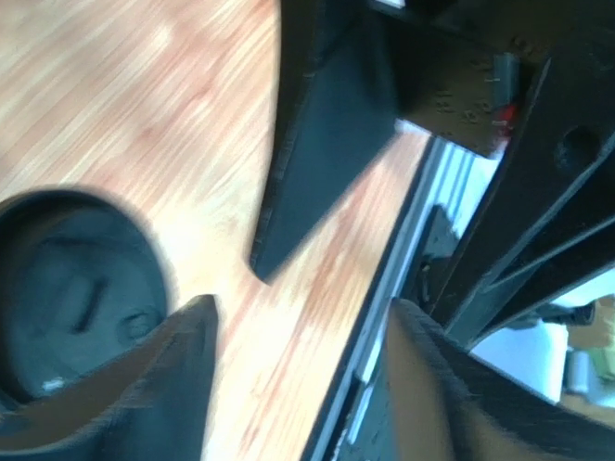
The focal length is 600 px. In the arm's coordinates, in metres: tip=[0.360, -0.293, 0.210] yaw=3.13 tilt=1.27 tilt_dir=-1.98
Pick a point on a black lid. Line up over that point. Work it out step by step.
Black lid: pixel (55, 304)
Where the gripper would land: (86, 323)
Offset right in the image ~ -0.013 m
Offset up in the image ~ 0.005 m
Image right, in the arm's axes = (cos(yaw), sin(yaw)) = (cos(3.13), sin(3.13)) = (-1.000, 0.012)
Image up, in the arm's axes = (-sin(yaw), cos(yaw)) = (-0.012, -1.000)
Move = offset right * image right + offset up * image up = -0.013 * (-1.000, 0.012) + 0.005 * (-0.012, -1.000) = (0.013, -0.005) m
Target = tip + move = (0.360, -0.293) + (0.013, -0.005) = (0.373, -0.298) m
Distance to move = sqrt(0.013**2 + (-0.005)**2) = 0.014 m
Lined up already (within 0.02 m)? 0.014 < 0.02, so yes
